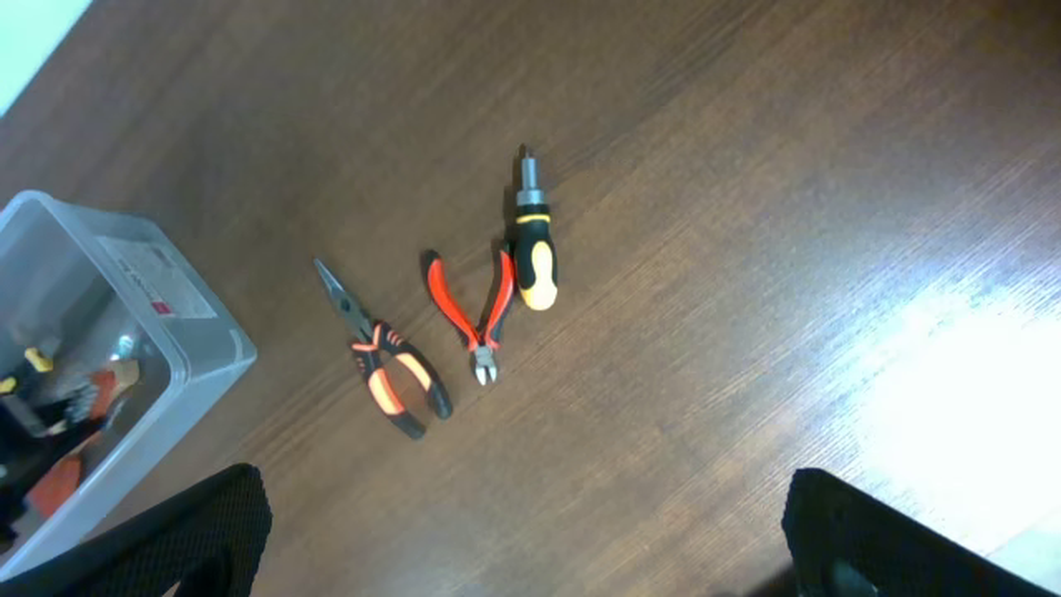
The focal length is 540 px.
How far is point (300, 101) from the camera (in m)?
0.443
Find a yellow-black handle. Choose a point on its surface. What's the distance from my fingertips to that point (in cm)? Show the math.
Where the fingertips would meet: pixel (524, 494), depth ≈ 9.5 cm
Yellow-black handle: pixel (536, 249), depth ≈ 38.4 cm
Ahead = object depth - fingertip depth = 38.4 - 9.5 = 28.9 cm
Right of the fingertips ≈ 0.8 cm
Down from the fingertips ≈ -6.8 cm
Straight-line distance = √(ahead² + right² + down²) = √(28.9² + 0.8² + (-6.8)²) = 29.7 cm
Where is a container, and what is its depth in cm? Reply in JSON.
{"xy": [68, 292], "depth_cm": 46.8}
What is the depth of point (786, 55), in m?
0.373
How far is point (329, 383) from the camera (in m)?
0.449
